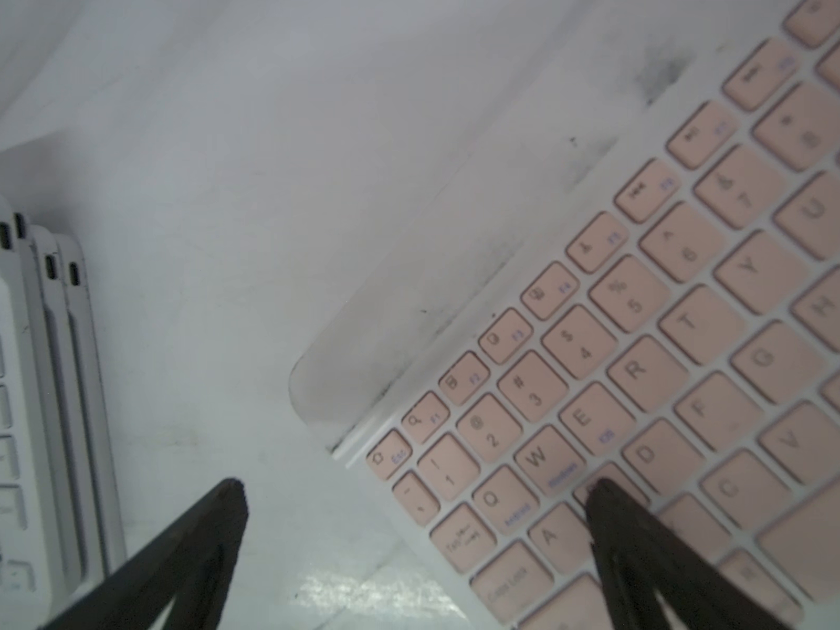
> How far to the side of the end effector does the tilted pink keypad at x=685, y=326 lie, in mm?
Should be 69 millimetres right.
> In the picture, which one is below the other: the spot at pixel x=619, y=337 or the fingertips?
In the picture, the fingertips are below the spot at pixel x=619, y=337.
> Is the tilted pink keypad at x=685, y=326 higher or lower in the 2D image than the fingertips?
In the 2D image, the tilted pink keypad at x=685, y=326 appears higher than the fingertips.
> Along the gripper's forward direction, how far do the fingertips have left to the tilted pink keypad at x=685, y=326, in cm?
About 1.6 centimetres along the axis.
